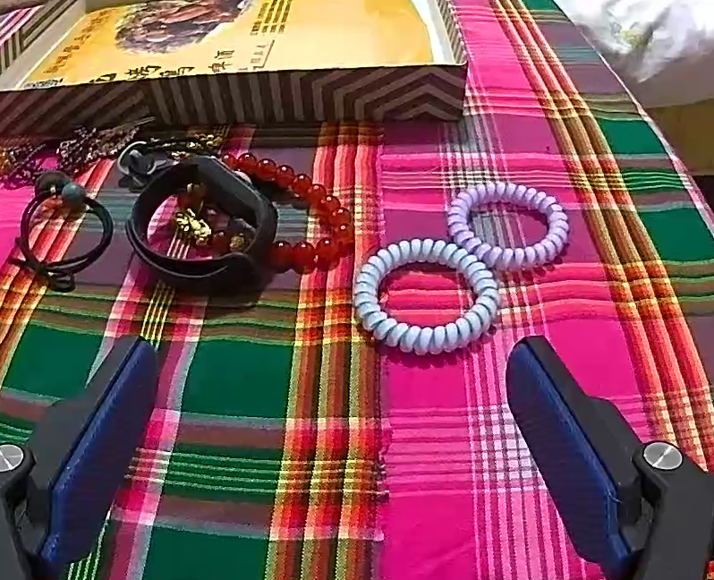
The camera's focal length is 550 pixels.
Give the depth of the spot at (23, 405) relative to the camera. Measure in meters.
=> 0.178
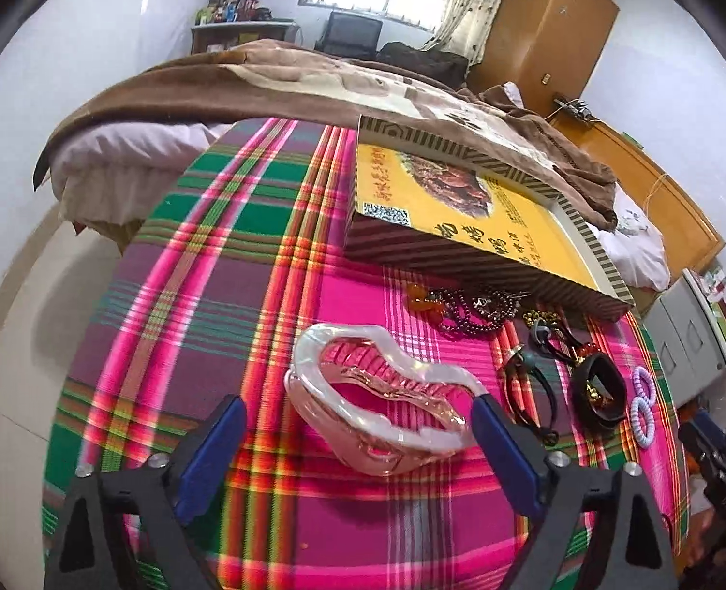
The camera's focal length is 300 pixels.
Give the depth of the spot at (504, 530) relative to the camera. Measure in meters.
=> 0.103
